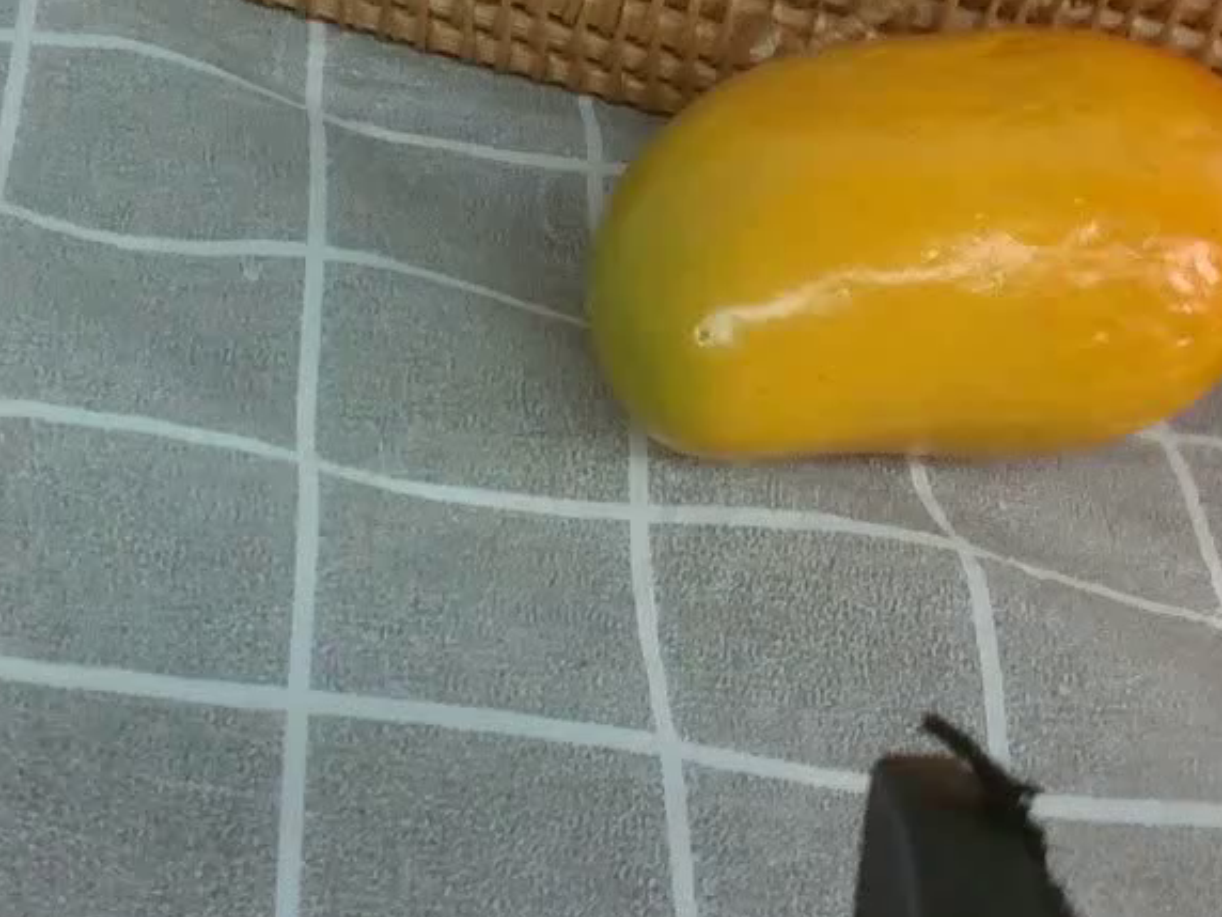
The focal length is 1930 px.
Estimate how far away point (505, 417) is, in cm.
28.3
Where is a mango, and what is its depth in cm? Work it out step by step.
Location: (941, 242)
Edge pixels: (937, 34), (946, 451)
Size in pixels = sqrt((946 - 937)**2 + (451 - 34)**2) = 417 px
Physical size ~ 6.0 cm
Distance from the camera = focal length * physical size / size in pixels = 1930 * 6.0 / 417 = 27.8 cm
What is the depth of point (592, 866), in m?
0.234
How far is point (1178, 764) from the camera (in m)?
0.274
